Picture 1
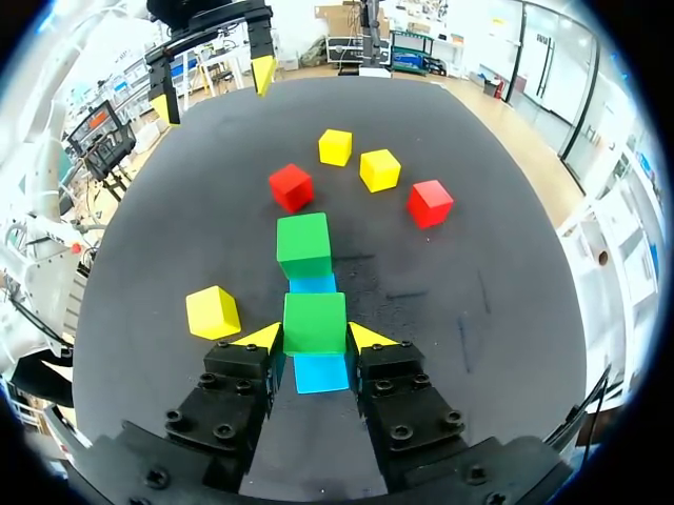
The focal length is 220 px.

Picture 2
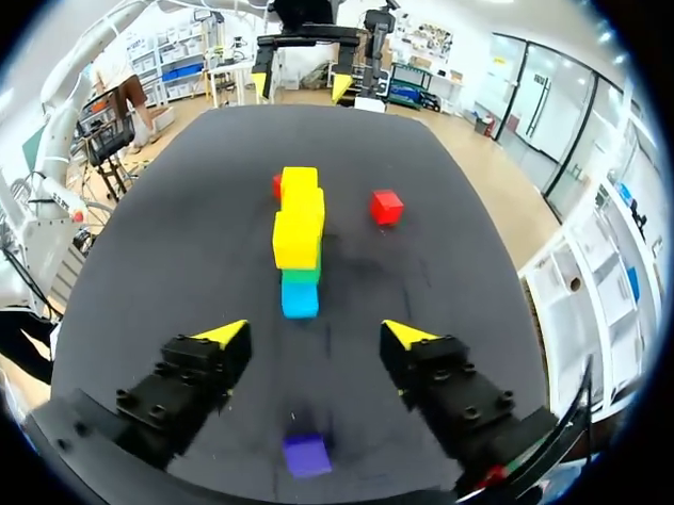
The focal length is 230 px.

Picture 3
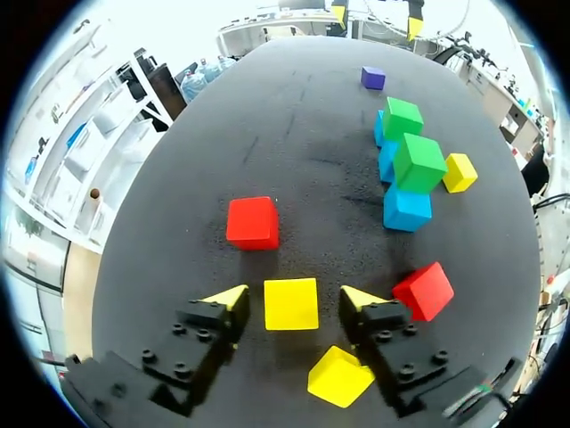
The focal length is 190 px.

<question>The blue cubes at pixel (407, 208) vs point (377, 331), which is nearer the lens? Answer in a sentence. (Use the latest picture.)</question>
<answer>Point (377, 331) is in front.</answer>
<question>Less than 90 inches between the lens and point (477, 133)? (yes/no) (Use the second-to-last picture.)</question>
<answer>No</answer>
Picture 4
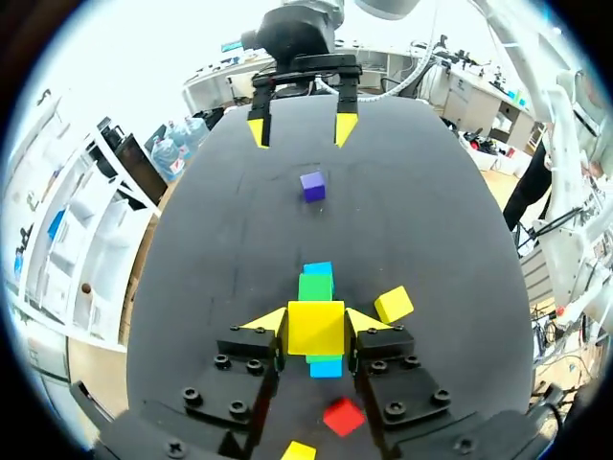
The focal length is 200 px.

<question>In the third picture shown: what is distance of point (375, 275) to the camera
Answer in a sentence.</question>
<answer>It's 5.0 inches away.</answer>
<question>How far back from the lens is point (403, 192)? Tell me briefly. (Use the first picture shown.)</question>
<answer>Roughly 8.7 inches.</answer>
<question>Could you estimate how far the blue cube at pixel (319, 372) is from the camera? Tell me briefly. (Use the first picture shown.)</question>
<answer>4.5 inches.</answer>
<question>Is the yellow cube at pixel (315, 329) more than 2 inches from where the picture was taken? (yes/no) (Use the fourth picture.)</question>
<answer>Yes</answer>
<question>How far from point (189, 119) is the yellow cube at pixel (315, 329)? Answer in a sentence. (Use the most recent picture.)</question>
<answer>I'd say 84.3 inches.</answer>
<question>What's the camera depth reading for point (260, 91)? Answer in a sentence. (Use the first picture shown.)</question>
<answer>It's about 5.9 inches away.</answer>
